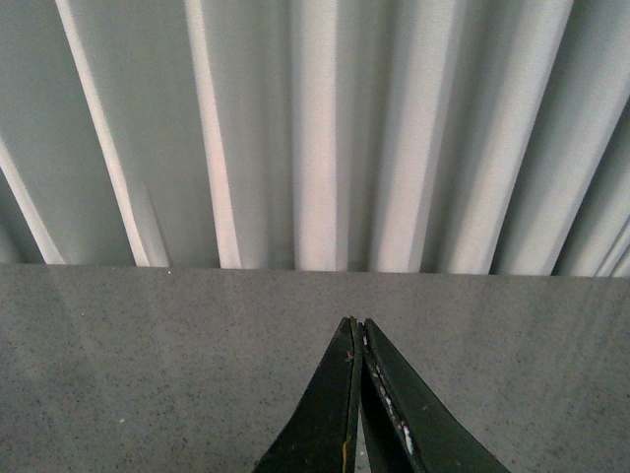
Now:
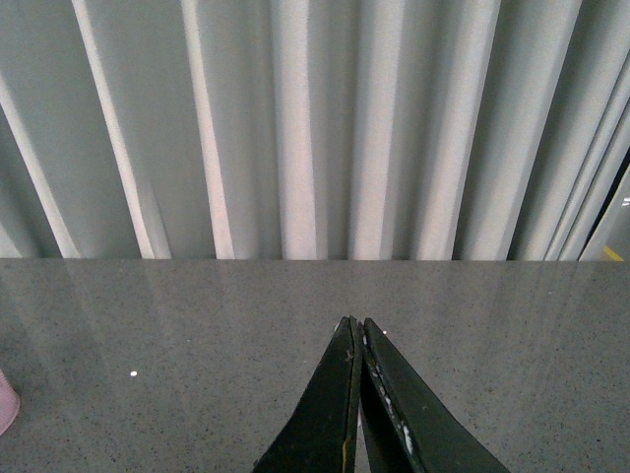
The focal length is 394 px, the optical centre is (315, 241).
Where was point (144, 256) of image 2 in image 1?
[138, 263]
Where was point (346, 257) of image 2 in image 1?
[368, 269]
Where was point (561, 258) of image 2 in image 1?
[615, 274]
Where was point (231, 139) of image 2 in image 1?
[240, 133]
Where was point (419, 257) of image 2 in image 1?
[453, 271]
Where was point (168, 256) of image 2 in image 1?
[166, 264]
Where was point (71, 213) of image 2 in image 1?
[53, 215]
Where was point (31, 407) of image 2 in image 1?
out of view
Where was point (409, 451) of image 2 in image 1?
on the gripper
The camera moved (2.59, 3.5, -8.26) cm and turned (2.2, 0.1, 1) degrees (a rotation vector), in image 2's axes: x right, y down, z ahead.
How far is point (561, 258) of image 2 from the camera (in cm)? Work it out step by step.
Same point in image 1: (615, 274)
Lens distortion: small
With the camera's turn undone = (615, 274) rotated by (-2.2, -0.1, -1) degrees = (616, 284)
Disparity in x = 616 - 561 = 55 px
Pixels from centre = 616 - 315 = 301 px
Depth = (focal length * move right - pixels from centre * move ahead) / disparity = (394 * 2.59 - 301 * (-8.26)) / 55 = (1020.46 - (-2486.26)) / 55 = 3506.72 / 55 = 63.8 cm
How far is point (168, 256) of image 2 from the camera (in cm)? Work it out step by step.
Same point in image 1: (166, 264)
Lens distortion: small
With the camera's turn undone = (166, 264) rotated by (-2.2, -0.1, -1) degrees = (165, 282)
Disparity in y = 282 - 256 = 26 px
Pixels from centre = 282 - 241 = 41 px
Depth = (focal length * move down - pixels from centre * move ahead) / disparity = (394 * 3.5 - 41 * (-8.26)) / 26 = (1379 - (-338.66)) / 26 = 1717.66 / 26 = 66.1 cm
